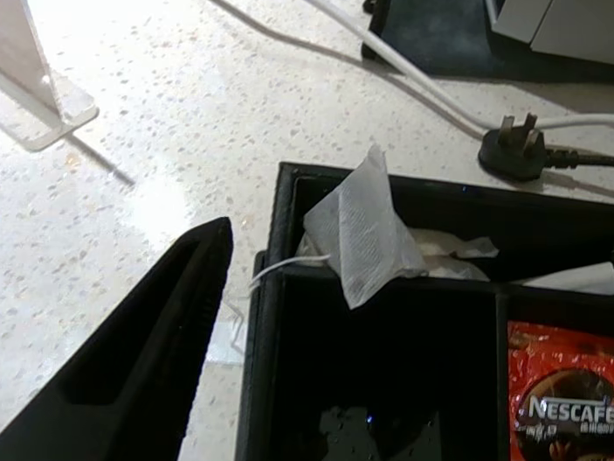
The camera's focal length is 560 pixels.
Distance of point (333, 95) from camera < 200mm?
=> no
Looking at this photo, what's the depth of point (608, 232)? A rough figure will do.
=> 208mm
Point (274, 79) — depth? A rough figure will do.
=> 351mm
